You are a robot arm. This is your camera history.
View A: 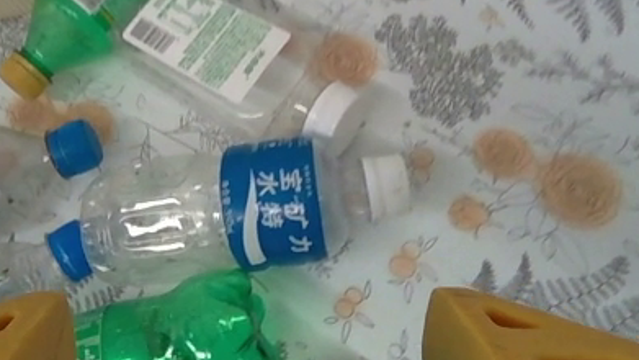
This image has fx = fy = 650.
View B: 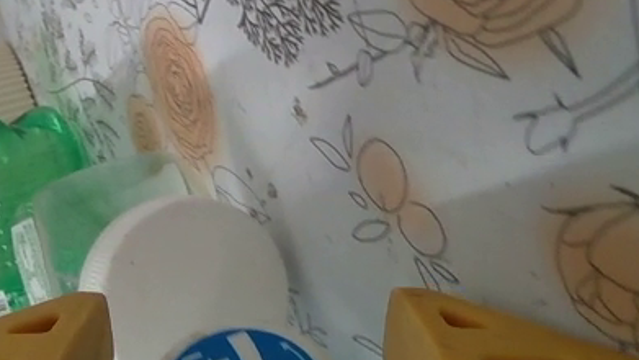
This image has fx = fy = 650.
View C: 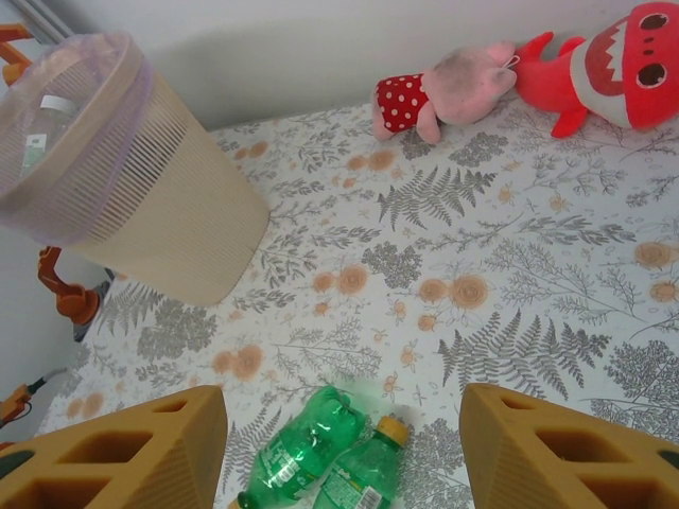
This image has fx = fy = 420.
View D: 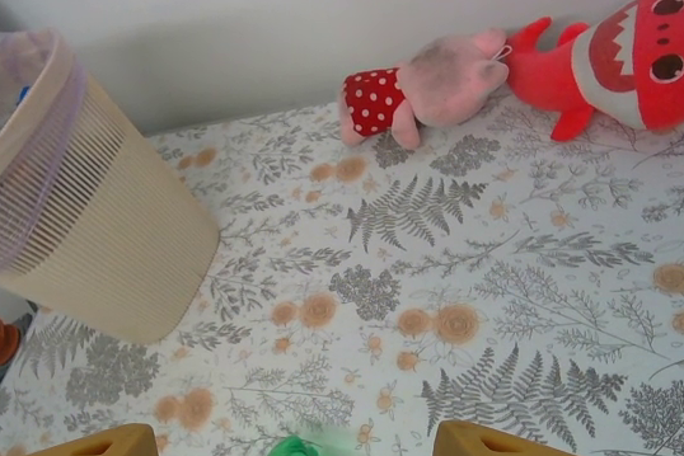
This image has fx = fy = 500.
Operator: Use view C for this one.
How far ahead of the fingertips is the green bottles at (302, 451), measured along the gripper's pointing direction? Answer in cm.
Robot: 20.2cm
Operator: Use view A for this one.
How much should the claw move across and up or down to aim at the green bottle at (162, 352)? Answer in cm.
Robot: left 3.7cm, down 15.9cm
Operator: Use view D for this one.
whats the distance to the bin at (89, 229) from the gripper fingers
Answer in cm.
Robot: 44.8cm
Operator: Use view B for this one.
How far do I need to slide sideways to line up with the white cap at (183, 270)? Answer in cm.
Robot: left 1.2cm
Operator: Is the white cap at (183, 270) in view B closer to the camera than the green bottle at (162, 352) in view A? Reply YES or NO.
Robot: YES
